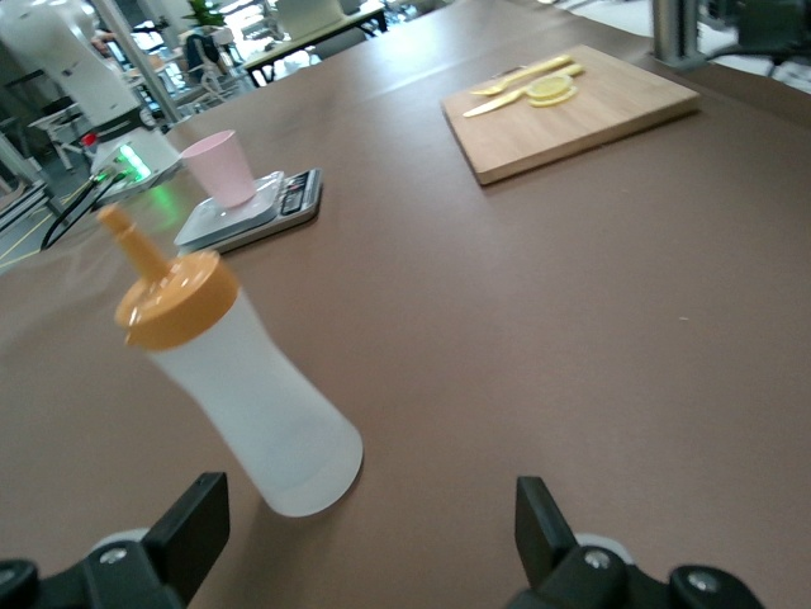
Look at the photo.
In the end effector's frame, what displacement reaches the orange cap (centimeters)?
left by 8.0 / up by 6.0 / forward by 4.0
